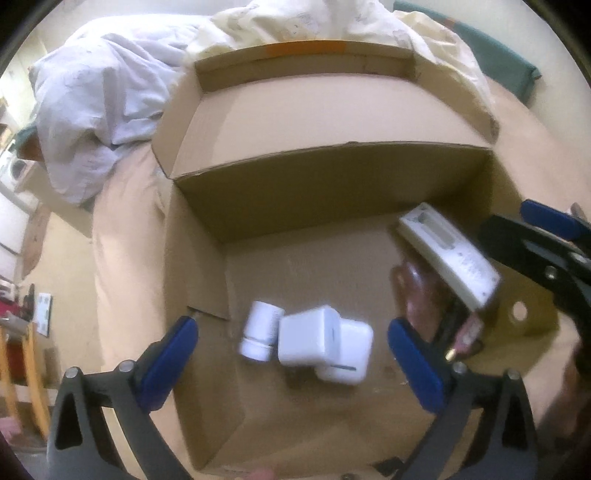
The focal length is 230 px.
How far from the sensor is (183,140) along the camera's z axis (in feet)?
0.52

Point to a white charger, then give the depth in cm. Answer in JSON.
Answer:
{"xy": [308, 339], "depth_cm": 15.7}

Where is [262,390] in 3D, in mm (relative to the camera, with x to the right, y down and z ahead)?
(-27, 123, 175)

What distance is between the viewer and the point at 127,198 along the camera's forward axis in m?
0.28

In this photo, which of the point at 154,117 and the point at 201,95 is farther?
the point at 154,117

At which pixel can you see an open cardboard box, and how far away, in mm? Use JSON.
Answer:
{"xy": [332, 177], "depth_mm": 162}

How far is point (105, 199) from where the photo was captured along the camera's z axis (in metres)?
0.28

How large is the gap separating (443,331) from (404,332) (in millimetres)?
129

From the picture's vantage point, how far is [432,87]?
0.19 m

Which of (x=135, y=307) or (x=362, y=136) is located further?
(x=135, y=307)

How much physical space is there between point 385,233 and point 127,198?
36.1 cm

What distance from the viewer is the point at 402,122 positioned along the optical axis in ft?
0.49

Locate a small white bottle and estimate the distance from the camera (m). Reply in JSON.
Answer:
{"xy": [260, 335], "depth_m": 0.172}

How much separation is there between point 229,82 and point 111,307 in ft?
1.03

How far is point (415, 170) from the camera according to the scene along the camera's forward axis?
0.16 meters

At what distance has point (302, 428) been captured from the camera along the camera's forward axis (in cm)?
13.7

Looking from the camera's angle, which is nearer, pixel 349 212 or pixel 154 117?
pixel 349 212

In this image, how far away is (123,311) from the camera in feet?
0.69

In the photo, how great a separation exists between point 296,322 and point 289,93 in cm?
21.0

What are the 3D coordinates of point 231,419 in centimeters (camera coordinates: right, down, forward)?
(-4.8, 13.1, 13.8)

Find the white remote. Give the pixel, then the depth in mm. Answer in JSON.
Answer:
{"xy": [447, 254], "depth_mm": 180}
